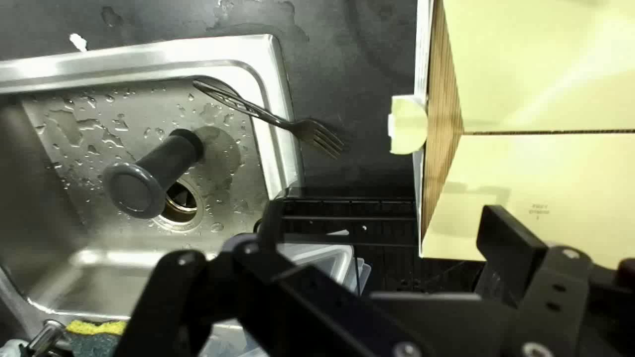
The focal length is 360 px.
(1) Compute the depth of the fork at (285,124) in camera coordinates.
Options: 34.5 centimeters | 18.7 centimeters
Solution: 34.5 centimeters
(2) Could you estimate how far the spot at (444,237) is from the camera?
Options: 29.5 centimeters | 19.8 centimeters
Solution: 19.8 centimeters
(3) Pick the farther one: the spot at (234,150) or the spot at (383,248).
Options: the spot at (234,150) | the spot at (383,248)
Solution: the spot at (234,150)
